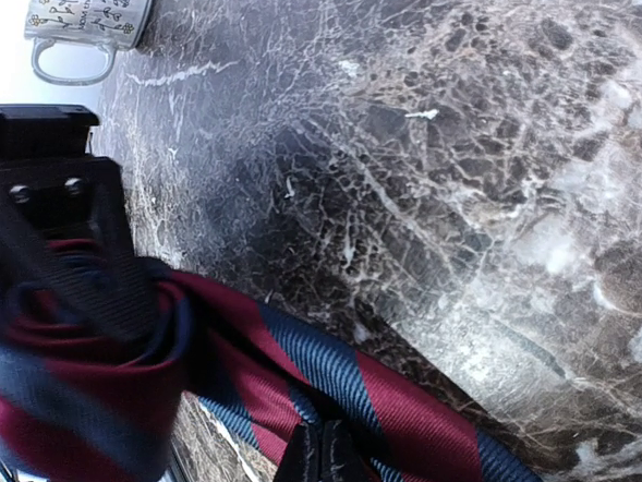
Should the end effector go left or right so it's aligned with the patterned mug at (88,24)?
Left.
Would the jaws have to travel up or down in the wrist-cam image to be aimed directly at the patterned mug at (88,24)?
Up.
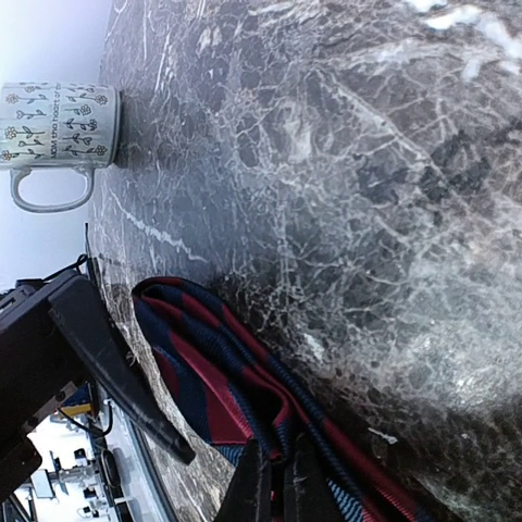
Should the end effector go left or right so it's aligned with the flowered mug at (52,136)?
Left.
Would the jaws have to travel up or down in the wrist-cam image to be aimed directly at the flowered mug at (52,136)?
Up.
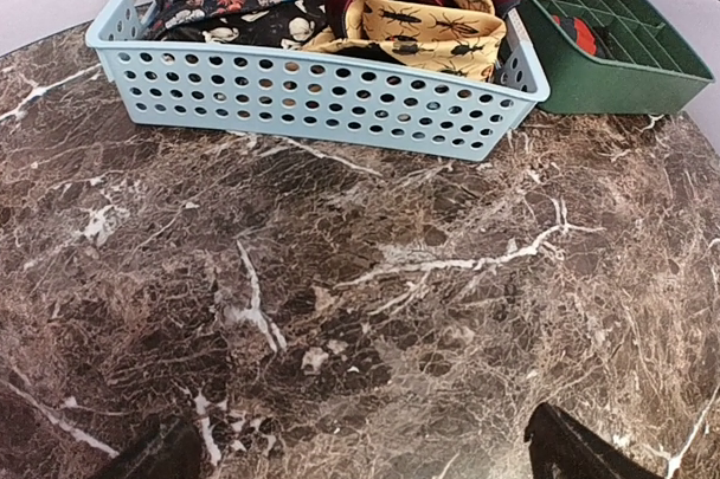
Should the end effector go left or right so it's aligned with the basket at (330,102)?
Left.
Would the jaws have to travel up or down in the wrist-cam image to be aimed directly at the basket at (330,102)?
Up.
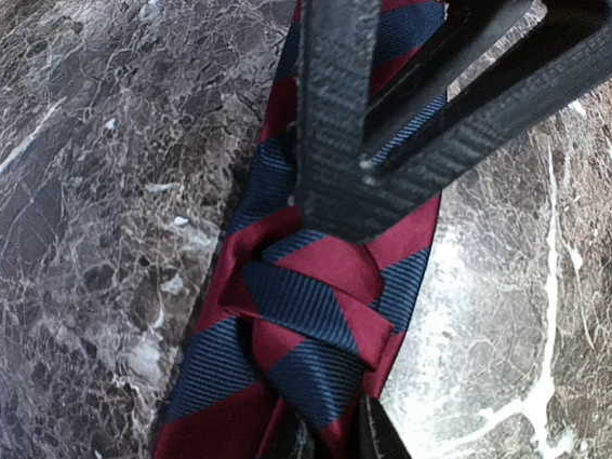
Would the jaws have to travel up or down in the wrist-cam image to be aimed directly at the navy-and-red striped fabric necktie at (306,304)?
Up.
